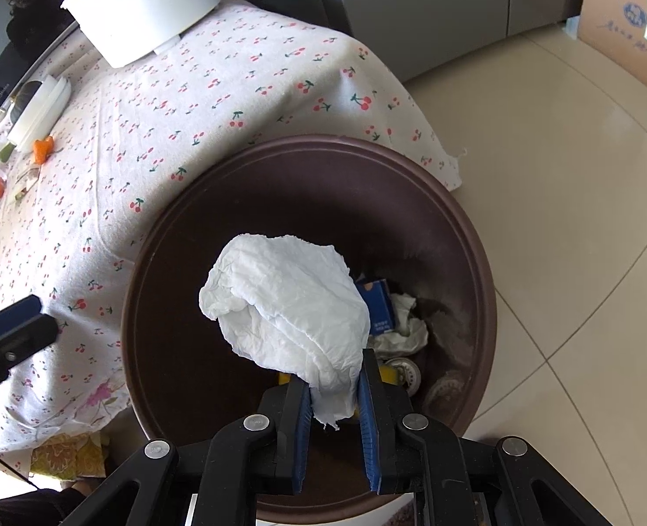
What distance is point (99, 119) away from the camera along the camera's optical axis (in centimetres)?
31.4

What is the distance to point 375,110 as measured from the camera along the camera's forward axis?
0.237 metres

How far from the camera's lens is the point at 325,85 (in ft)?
0.700

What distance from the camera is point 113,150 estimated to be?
0.252 metres

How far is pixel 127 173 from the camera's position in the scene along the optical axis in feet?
0.728

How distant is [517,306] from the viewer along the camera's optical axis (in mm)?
353

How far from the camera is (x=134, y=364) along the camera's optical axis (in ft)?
0.621

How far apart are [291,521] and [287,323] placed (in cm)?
13.0

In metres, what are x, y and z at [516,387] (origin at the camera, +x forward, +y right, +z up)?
(0.323, 0.249, -0.160)

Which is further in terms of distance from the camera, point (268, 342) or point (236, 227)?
point (236, 227)

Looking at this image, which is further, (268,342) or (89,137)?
(89,137)

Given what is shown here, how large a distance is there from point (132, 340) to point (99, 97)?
0.435 metres

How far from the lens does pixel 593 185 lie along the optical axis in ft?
1.218

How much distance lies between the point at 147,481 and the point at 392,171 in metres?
0.202

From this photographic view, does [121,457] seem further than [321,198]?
Yes

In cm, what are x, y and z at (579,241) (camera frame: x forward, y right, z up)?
(35.0, 38.6, 3.5)

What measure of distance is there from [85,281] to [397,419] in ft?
0.866
